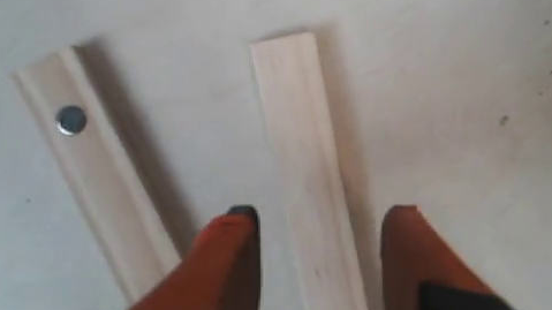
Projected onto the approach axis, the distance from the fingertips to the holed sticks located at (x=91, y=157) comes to 3.6 cm.
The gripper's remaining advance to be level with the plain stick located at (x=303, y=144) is 4.0 cm.
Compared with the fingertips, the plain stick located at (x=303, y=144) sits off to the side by 0.6 cm left.
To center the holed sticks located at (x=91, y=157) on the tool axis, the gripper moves 6.2 cm left and 0.3 cm up.
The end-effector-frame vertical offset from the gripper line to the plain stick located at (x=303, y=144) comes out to 0.5 cm up.
